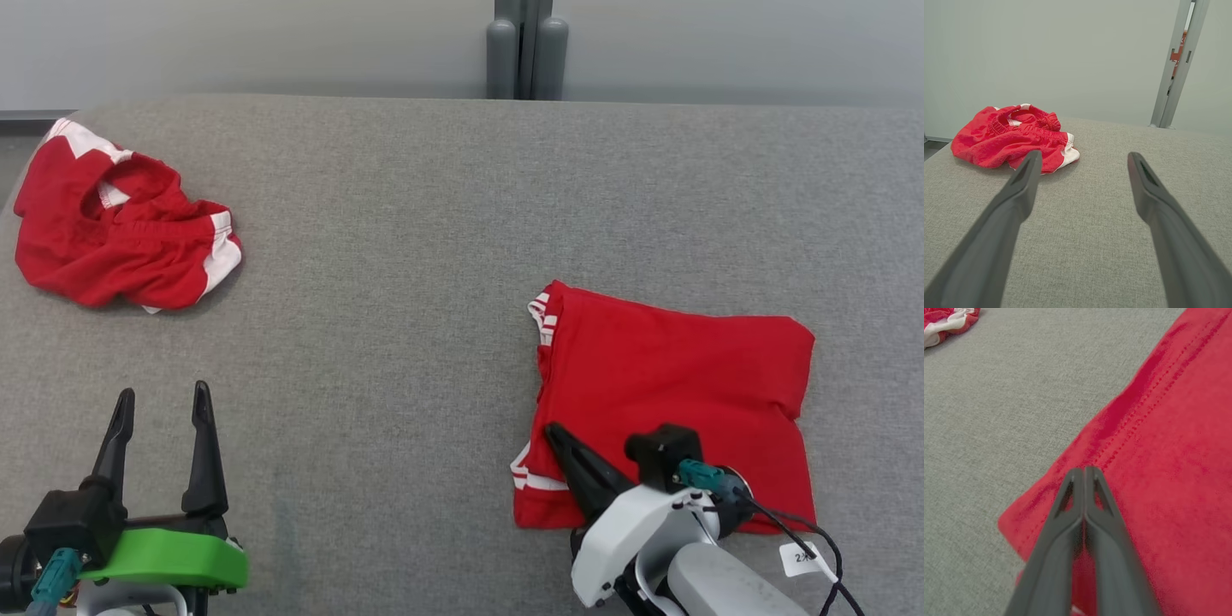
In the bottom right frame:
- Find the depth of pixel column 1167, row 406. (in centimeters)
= 11.7
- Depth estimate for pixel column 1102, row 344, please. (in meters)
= 0.216
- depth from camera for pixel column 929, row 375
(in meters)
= 0.283
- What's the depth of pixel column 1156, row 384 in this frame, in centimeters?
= 12.1
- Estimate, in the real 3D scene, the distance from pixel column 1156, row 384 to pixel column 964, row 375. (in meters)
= 0.200
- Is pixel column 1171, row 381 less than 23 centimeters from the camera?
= yes
